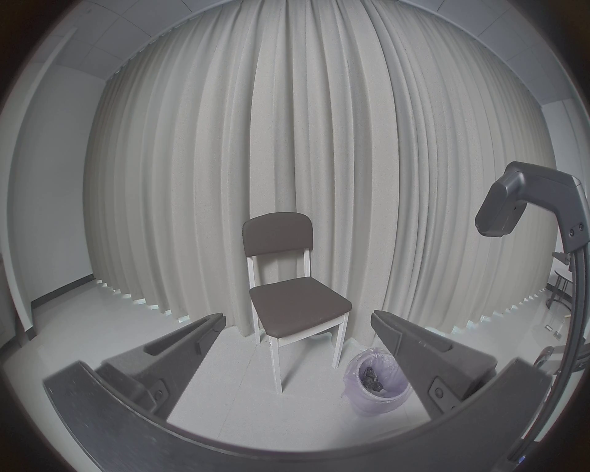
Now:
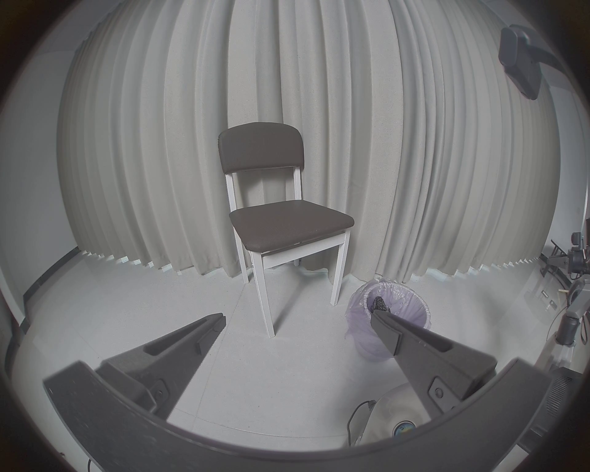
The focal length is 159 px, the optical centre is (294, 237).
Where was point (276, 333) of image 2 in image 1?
[283, 390]
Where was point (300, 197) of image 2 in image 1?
[309, 274]
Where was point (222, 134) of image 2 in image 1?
[246, 224]
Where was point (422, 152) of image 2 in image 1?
[415, 237]
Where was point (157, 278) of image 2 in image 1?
[174, 327]
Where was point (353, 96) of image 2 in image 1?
[356, 195]
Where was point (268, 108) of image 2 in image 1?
[284, 194]
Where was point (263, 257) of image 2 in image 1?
[278, 338]
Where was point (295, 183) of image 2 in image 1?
[304, 262]
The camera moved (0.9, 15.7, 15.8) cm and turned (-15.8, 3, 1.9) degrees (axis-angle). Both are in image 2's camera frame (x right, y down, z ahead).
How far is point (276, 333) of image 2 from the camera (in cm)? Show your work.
Match in image 1: (283, 390)
Lens distortion: too large to triangulate
Depth by eye ≈ 60.3 cm
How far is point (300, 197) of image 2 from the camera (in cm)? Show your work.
Match in image 1: (309, 274)
Lens distortion: small
Without the rotation = (309, 274) rotated by (15.8, -3, -1.9) degrees = (301, 229)
Parallax in y = 229 − 197 = 32 px
Pixels from centre = 229 − 237 = -8 px
Depth = (focal length × move down − pixels from centre × move ahead) ÷ parallax = (159 × 15.7 − (-8) × 15.8) ÷ 32 = (2496.3 − (-126.4)) ÷ 32 = 2622.7 ÷ 32 = 82.0 cm
